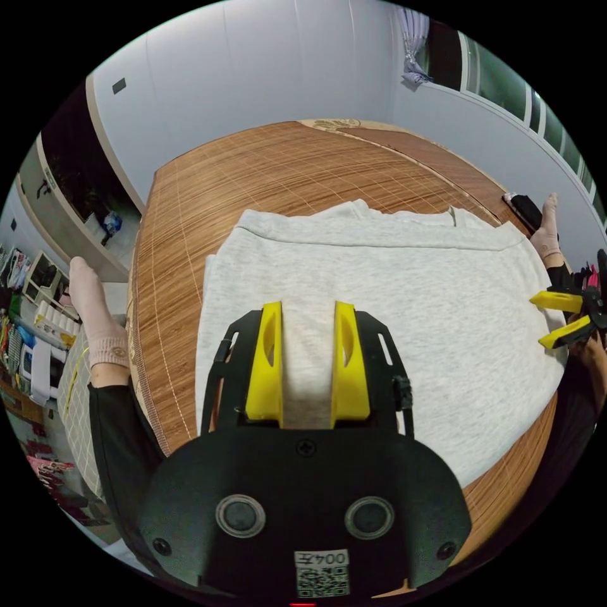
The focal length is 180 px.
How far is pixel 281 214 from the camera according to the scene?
9.86 inches

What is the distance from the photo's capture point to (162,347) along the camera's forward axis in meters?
0.163

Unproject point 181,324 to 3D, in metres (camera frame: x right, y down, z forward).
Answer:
(-0.144, 0.017, 0.175)

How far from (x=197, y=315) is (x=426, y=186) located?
0.532m

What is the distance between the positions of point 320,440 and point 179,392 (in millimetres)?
171

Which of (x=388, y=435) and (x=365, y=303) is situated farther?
(x=365, y=303)

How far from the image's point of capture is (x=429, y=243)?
207 millimetres

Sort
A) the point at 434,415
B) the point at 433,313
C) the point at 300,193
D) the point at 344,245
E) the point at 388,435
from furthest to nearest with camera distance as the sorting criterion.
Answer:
the point at 300,193 → the point at 344,245 → the point at 433,313 → the point at 434,415 → the point at 388,435

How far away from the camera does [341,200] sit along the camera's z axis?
267 millimetres

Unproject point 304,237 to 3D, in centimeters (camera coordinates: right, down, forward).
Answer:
(-0.3, -9.0, 20.9)

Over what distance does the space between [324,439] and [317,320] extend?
0.115 metres

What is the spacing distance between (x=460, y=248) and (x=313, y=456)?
32.4cm

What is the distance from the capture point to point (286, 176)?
313mm

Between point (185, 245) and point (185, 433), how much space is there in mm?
258

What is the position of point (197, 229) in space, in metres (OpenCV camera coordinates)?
(-0.183, -0.135, 0.247)

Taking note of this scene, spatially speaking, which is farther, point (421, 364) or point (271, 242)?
point (271, 242)

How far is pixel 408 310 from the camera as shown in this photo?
16.3 cm

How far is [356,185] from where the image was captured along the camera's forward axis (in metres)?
0.292

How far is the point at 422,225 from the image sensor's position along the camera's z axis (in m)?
0.228

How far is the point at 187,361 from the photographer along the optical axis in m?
0.158

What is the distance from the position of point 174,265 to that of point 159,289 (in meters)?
0.042

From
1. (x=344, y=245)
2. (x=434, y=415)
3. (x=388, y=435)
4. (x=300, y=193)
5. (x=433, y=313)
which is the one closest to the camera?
(x=388, y=435)

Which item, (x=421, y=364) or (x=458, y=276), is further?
(x=458, y=276)
